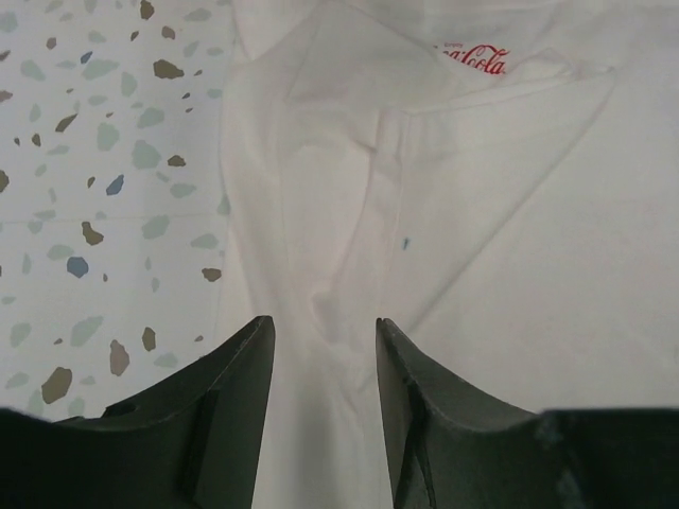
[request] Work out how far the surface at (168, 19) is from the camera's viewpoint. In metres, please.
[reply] ~0.303 m
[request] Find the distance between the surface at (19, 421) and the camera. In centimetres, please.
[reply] ~3.5 cm
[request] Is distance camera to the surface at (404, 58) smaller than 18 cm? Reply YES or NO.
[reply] NO
